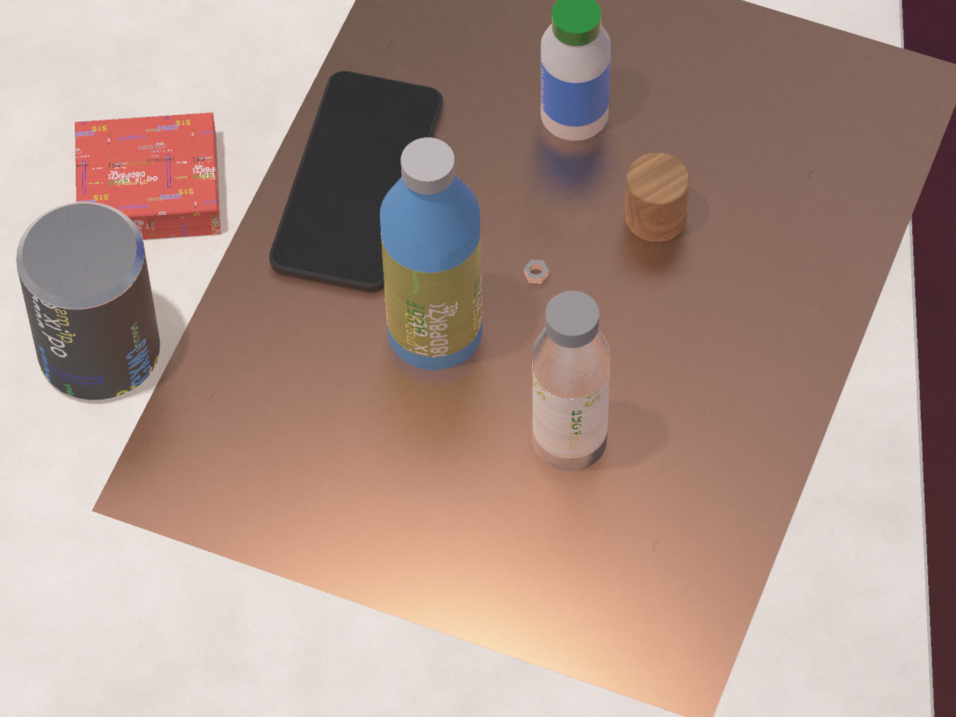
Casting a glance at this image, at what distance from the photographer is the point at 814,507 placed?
80.27 inches

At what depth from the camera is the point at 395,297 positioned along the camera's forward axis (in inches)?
80.33

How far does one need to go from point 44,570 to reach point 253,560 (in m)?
0.121

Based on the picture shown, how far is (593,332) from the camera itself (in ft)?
6.387

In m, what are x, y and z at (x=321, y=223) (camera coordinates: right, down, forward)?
(-0.096, -0.083, 2.138)

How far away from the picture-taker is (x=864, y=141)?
2.176 metres

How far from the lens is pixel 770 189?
2.158m

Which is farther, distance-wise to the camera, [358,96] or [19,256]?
[358,96]

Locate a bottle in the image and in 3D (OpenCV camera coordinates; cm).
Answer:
(431,260), at (-2.6, -5.6, 199.0)

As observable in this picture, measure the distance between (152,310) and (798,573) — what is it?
409 millimetres

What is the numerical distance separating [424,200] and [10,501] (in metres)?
0.311

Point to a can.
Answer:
(89, 300)

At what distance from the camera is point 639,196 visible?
2104mm

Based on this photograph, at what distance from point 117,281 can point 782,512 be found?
1.343ft

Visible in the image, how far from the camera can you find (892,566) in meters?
2.018

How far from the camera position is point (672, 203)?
6.907 ft

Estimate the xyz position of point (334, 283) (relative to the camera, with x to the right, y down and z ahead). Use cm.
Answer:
(-8.7, -4.6, 212.0)

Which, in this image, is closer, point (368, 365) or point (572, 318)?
point (572, 318)
